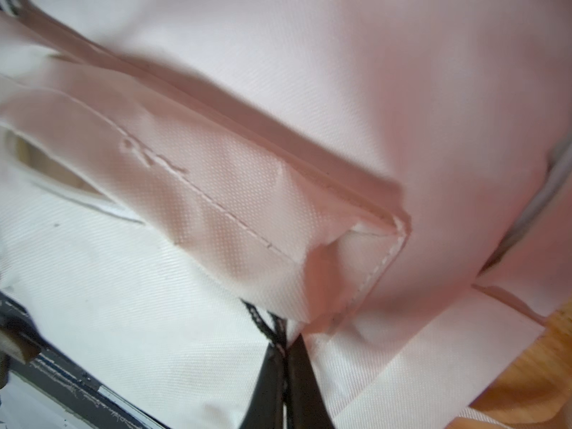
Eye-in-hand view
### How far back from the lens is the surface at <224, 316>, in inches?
Approximately 3.9 in.

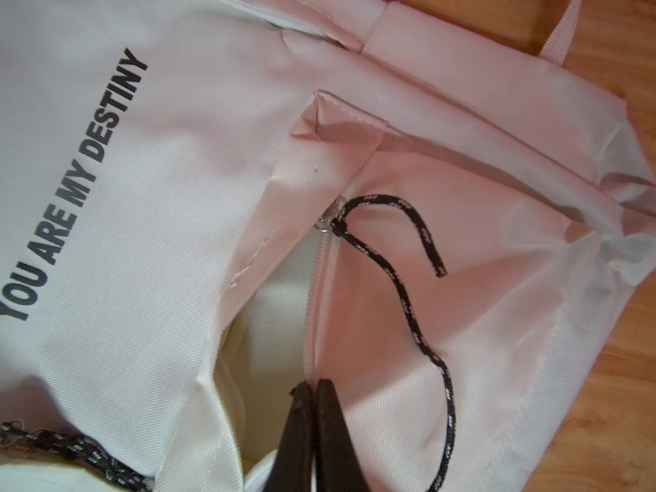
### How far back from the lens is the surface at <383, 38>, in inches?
Approximately 6.9 in.

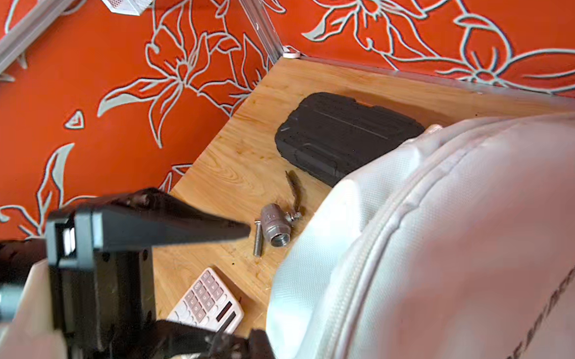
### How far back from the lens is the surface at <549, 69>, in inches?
Approximately 21.0 in.

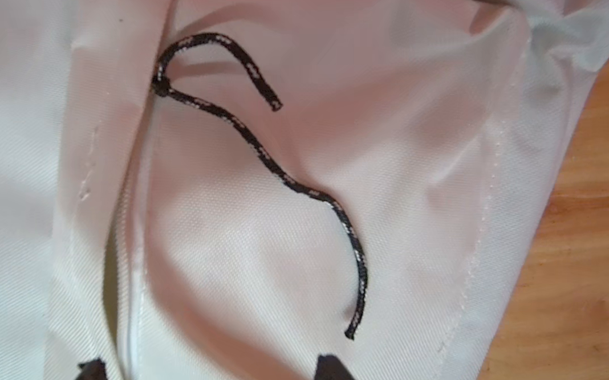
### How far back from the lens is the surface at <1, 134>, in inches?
Approximately 5.3 in.

